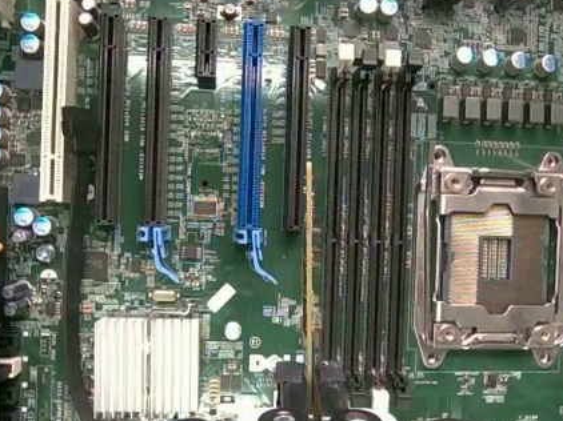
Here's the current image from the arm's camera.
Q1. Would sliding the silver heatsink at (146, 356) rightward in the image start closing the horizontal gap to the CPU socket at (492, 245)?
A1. Yes.

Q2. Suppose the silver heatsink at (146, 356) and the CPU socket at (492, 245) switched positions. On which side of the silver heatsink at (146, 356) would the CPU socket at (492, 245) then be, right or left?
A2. Left.

